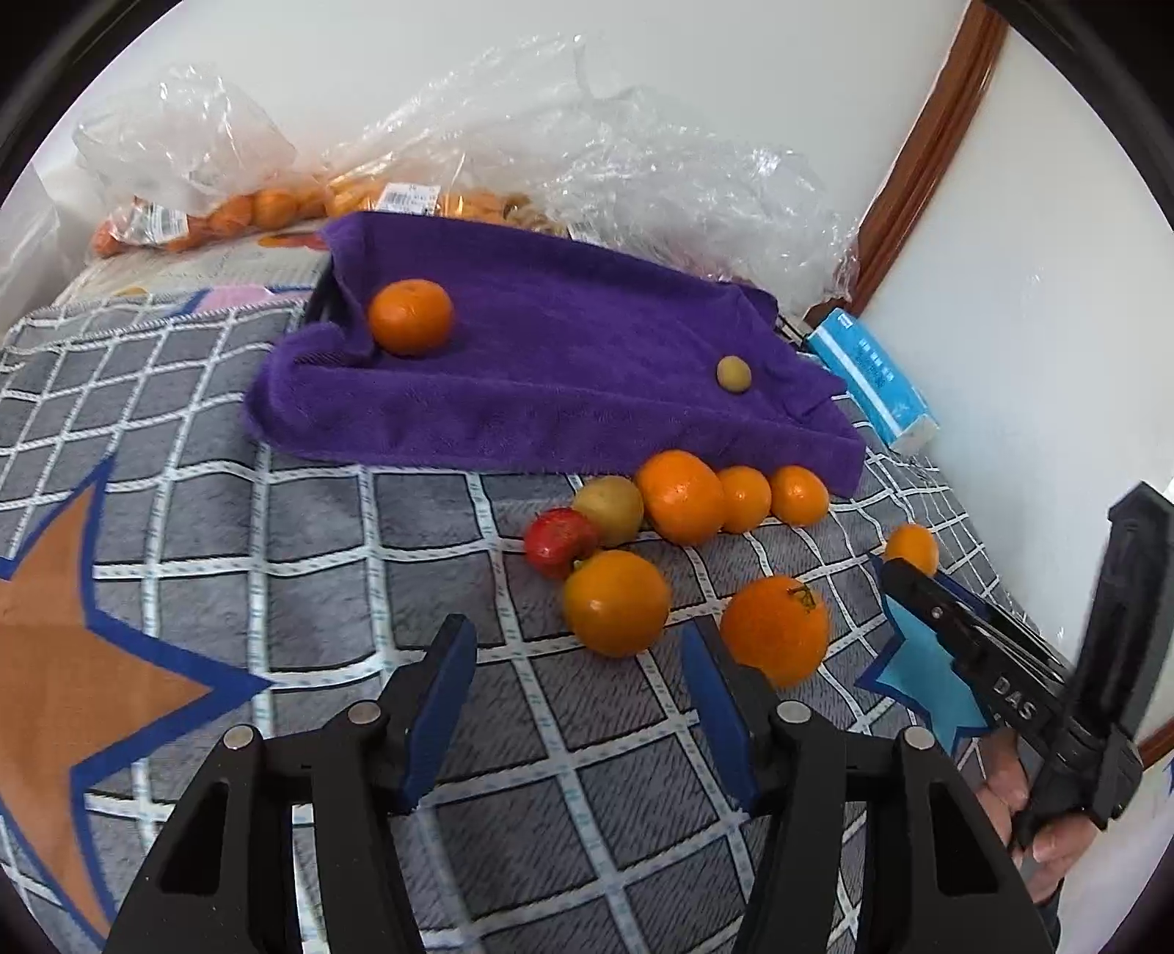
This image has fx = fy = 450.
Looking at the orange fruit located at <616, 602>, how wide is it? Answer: about 32 mm
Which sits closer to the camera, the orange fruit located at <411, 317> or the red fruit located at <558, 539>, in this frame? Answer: the red fruit
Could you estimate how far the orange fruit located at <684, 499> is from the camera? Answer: about 166 mm
